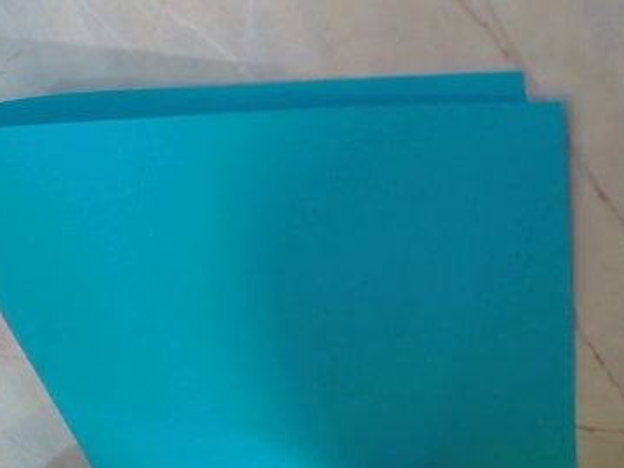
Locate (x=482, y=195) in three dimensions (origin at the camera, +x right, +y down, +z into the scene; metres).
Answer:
(0.016, -0.004, 0.062)

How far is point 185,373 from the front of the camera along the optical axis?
10.6 centimetres

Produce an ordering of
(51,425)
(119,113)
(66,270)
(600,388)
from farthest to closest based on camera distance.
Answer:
(51,425), (66,270), (119,113), (600,388)

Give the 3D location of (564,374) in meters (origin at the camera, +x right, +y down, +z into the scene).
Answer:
(0.025, 0.014, 0.065)

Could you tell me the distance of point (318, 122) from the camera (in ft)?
0.227

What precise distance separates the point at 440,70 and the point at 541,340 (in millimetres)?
28

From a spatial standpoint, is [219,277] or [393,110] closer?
[393,110]

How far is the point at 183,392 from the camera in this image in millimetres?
109

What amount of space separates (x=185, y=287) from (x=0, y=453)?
0.138m

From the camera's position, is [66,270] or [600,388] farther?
[66,270]

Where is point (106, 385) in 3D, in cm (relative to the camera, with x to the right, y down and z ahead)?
(-3.5, 2.7, 12.2)

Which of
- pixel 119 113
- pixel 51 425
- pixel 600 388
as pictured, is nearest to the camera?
pixel 600 388

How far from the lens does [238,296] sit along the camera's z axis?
90 mm

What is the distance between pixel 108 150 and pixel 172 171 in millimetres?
11

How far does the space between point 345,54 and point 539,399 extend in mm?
40

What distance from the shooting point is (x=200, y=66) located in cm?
8.1

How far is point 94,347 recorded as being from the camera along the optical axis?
118mm

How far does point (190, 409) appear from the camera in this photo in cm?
11.0

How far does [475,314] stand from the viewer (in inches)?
2.70

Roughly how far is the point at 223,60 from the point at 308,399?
44mm

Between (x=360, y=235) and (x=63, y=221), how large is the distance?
5.2cm

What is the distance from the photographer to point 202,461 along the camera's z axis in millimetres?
117

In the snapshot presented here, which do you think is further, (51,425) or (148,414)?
(51,425)
